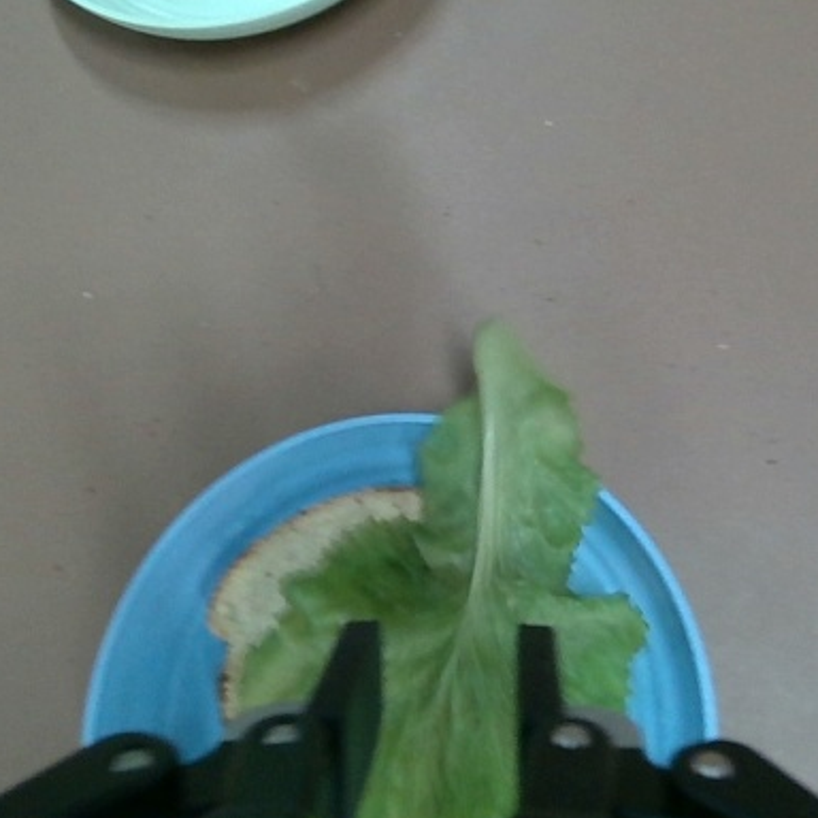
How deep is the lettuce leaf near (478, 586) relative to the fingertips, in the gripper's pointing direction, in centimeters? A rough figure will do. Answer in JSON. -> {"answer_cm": 9}
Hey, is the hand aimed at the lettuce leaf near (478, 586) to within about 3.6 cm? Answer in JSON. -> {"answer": true}
